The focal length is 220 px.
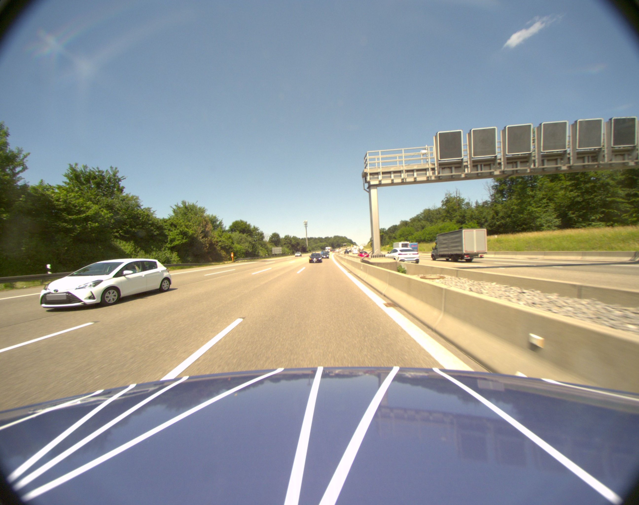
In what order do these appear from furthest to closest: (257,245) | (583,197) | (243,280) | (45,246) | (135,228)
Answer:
(257,245), (583,197), (135,228), (45,246), (243,280)

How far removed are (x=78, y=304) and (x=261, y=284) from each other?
6646 millimetres

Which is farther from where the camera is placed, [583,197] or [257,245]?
[257,245]

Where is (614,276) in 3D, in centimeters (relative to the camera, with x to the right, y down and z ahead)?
(1433, 102, 1094)

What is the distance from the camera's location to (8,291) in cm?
1207

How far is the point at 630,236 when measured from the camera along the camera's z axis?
73.1ft

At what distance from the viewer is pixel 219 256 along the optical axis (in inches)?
1938

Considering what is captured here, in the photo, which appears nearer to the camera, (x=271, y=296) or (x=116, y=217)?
(x=271, y=296)

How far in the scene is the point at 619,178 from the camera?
4601cm

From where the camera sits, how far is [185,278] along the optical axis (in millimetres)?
16857

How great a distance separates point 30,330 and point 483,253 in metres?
25.3

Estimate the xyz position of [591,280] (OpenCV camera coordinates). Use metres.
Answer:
(12.07, 1.12, 10.02)

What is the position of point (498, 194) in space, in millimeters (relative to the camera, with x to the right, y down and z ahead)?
(56115, -18968, 70665)

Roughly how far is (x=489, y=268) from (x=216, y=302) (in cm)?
1840

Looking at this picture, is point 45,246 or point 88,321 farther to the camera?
point 45,246

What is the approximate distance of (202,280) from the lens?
14.6 m

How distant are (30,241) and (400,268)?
90.9 ft

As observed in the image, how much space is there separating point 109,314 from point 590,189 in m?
78.4

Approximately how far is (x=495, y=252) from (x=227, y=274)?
75.4 feet

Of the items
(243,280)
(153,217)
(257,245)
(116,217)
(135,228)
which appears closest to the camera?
(243,280)

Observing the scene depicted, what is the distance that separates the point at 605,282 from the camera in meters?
9.21

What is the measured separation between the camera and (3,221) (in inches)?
653

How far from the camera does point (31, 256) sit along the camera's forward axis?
58.1 feet
